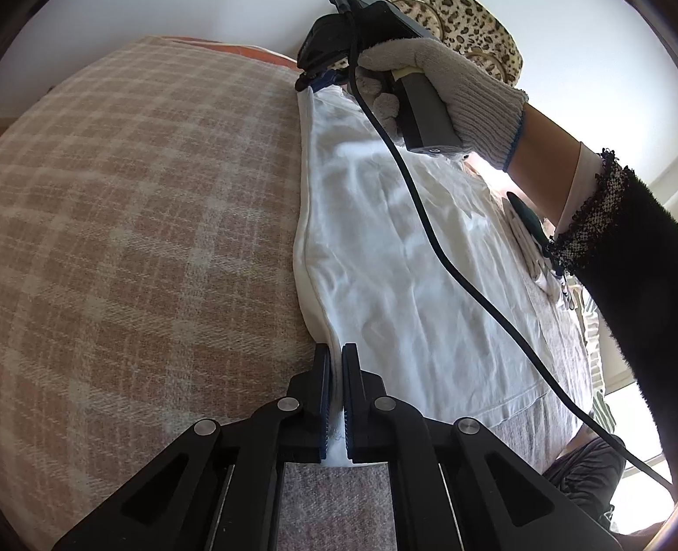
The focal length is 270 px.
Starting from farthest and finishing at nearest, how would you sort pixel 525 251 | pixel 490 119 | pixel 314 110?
pixel 525 251 > pixel 314 110 > pixel 490 119

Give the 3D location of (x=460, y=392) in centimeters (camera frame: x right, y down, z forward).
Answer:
(8.8, 8.3, 16.6)

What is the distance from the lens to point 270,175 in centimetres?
18.2

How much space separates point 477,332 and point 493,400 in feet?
0.203

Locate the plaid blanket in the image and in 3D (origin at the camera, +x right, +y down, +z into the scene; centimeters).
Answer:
[145, 210], at (-10.9, -3.7, 12.0)

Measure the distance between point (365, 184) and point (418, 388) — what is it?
17.0cm

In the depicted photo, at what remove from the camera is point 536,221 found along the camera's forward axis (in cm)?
45.3

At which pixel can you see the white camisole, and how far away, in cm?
(385,254), 19.3 cm

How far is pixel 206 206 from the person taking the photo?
0.142m

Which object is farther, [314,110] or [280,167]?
[314,110]

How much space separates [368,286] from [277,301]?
0.198 feet

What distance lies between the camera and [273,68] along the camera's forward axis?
0.307 m

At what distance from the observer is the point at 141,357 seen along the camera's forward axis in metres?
0.088

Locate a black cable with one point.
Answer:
[448, 265]

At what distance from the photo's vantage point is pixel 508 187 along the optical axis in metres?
0.763

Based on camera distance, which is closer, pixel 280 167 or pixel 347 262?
pixel 347 262

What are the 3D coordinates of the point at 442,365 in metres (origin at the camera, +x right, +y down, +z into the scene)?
(0.072, 0.062, 0.169)

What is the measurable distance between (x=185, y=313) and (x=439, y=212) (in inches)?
10.20

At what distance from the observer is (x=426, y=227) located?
0.763ft

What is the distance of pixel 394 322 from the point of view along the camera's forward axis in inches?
6.45

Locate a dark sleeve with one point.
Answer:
[626, 263]
